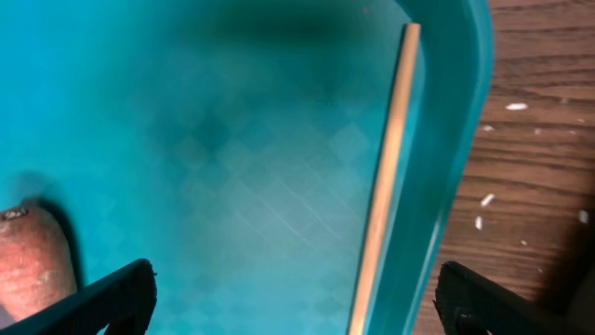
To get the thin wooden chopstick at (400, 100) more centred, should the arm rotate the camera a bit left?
no
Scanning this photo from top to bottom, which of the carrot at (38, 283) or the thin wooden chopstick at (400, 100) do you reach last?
the carrot
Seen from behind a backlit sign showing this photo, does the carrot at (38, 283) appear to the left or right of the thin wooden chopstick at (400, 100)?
right
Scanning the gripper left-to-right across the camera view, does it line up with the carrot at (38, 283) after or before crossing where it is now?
before
